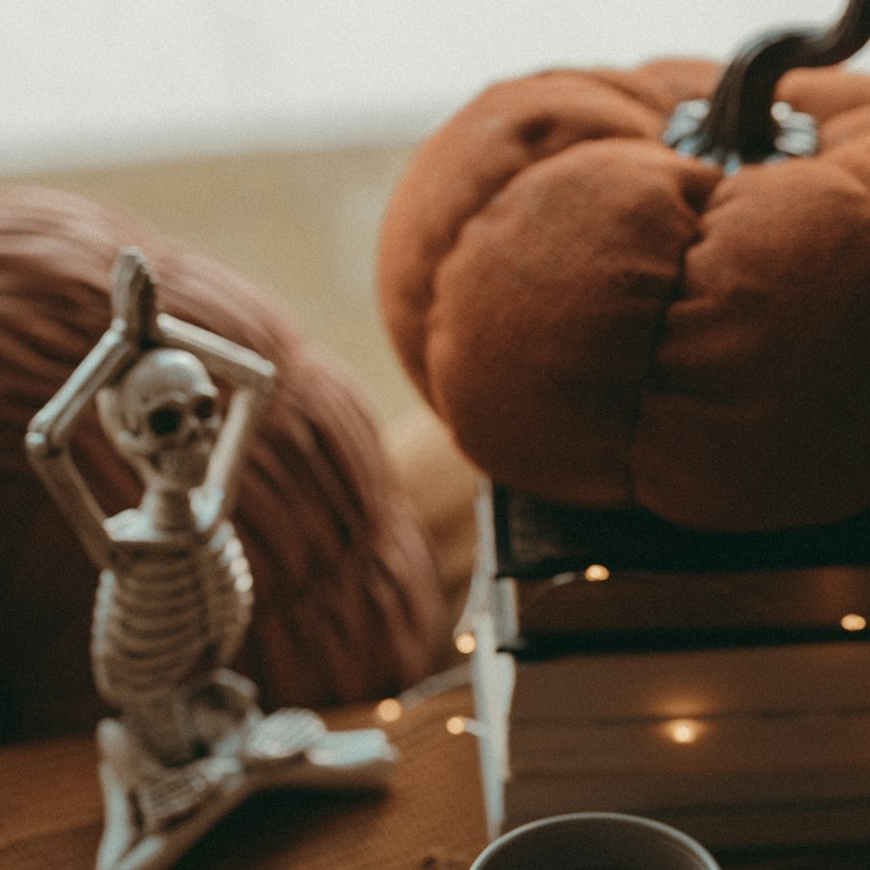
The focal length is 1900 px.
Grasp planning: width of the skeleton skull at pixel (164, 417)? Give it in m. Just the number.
0.034
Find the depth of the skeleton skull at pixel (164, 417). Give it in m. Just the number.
0.576
